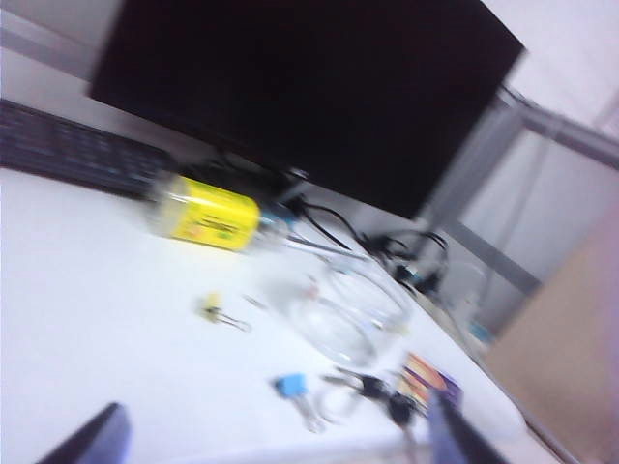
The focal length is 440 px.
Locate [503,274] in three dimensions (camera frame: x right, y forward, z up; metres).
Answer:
(0.368, 0.873, -0.081)

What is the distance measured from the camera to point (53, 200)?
0.404 m

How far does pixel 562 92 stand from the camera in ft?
3.332

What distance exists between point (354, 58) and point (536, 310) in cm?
46.9

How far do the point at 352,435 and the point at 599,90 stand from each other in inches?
43.26

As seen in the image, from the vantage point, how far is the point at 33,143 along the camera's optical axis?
422 millimetres

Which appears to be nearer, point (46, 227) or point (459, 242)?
point (46, 227)

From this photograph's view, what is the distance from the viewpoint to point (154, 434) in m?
0.253

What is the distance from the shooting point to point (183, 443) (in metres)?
0.258

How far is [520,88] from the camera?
0.943 metres

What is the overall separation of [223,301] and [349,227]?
0.438m

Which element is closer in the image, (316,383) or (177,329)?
(177,329)

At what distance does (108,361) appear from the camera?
0.923ft

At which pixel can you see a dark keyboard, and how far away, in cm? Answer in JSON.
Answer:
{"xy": [68, 150], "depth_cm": 44.6}

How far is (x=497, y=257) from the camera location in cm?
88.9

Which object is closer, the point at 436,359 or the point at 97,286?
the point at 97,286

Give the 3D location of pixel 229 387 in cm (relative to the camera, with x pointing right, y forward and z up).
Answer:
(-6.3, 31.7, -11.1)

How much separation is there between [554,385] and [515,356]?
0.066 metres
